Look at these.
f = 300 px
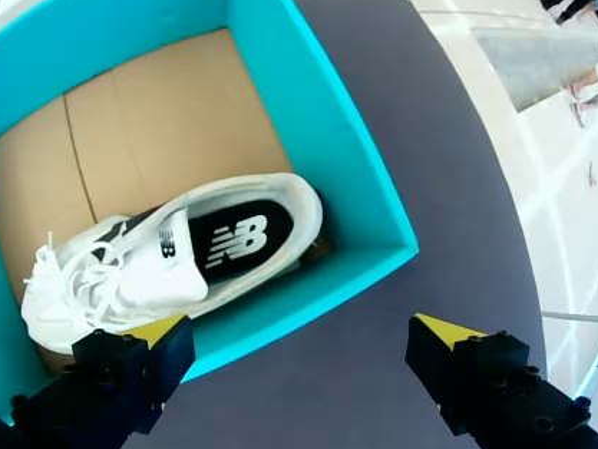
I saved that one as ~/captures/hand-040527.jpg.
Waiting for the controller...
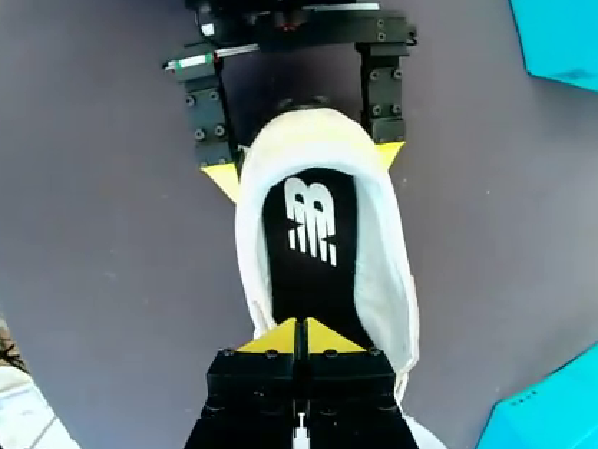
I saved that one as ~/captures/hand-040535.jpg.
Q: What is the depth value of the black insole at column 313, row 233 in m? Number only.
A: 0.186
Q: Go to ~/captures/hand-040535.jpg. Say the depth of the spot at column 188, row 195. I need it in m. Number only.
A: 0.220
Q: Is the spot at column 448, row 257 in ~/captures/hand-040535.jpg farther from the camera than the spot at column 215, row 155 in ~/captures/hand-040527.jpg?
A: no
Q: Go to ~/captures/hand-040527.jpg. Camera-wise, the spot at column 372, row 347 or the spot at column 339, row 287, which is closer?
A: spot at column 339, row 287
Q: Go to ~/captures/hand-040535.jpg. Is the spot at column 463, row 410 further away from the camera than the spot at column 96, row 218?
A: yes
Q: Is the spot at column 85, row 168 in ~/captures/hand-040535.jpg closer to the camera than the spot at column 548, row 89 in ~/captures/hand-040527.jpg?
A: yes
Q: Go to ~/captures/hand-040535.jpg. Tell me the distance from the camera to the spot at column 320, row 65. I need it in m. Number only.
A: 0.203
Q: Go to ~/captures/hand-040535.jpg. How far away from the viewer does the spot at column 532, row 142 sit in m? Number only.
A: 0.222
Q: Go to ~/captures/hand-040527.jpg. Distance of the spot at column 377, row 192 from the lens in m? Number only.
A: 0.186
